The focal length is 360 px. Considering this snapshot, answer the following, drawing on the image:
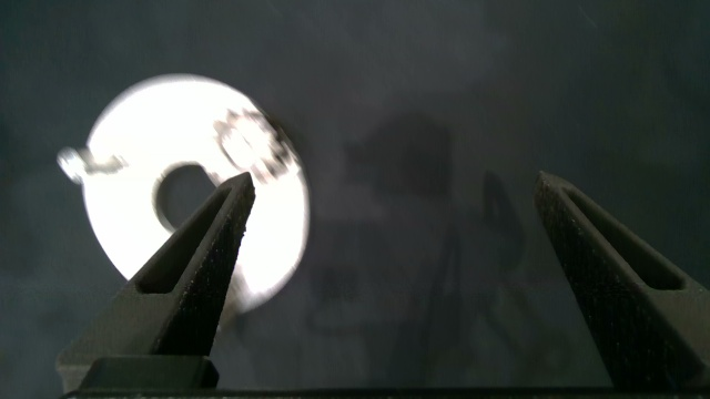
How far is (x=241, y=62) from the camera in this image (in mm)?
202

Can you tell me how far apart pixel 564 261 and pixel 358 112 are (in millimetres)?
129

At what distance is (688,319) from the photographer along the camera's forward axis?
0.069 m

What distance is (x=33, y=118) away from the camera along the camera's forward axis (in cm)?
22.3

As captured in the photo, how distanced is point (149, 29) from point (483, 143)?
199 millimetres

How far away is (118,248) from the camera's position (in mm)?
224

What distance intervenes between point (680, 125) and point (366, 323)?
19.6cm

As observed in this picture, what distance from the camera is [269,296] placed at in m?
0.222

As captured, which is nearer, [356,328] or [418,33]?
[418,33]

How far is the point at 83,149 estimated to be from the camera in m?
0.222

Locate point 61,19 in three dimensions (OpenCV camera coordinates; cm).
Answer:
(-17.5, -10.6, 21.1)

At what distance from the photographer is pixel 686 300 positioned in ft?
0.240

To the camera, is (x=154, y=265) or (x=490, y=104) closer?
(x=154, y=265)

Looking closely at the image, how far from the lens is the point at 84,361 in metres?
0.063

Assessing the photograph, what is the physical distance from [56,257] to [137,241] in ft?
0.218

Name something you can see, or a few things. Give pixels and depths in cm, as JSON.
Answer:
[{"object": "disc", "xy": [267, 244], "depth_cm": 20.9}, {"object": "gear", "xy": [245, 140], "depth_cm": 20.0}]

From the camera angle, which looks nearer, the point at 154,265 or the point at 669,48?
the point at 154,265

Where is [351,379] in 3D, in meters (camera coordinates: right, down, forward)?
(-0.005, 0.112, 0.224)
